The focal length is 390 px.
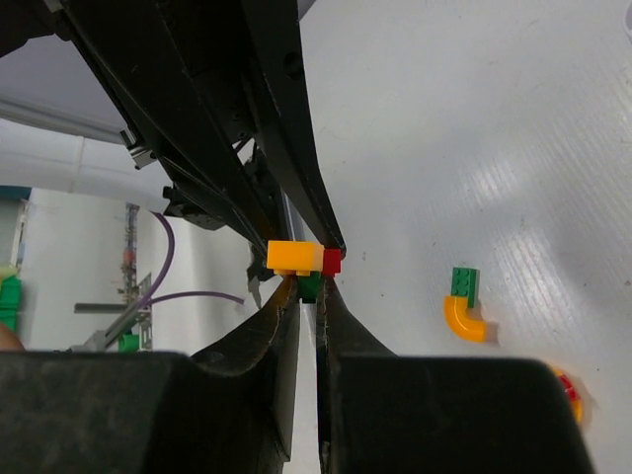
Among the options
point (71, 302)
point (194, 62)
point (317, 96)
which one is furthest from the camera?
point (71, 302)

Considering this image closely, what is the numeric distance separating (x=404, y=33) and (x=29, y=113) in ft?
2.013

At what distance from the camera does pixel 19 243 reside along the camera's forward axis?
6.678 ft

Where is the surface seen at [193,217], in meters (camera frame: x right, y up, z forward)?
(-0.156, 0.021, 0.462)

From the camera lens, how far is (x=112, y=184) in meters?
0.399

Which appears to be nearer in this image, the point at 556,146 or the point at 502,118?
the point at 556,146

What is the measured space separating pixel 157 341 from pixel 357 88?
0.654 metres

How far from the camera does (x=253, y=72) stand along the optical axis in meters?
0.133

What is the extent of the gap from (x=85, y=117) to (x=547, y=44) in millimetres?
718

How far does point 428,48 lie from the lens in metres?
0.387

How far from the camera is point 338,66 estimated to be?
0.493 m

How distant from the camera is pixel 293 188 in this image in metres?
0.156

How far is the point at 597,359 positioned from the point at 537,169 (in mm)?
138

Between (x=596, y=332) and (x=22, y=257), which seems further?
(x=22, y=257)

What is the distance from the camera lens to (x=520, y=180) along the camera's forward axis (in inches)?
11.75

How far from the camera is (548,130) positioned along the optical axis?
0.288 metres

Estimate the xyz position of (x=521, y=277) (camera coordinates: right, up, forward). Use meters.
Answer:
(0.147, -0.032, 0.287)
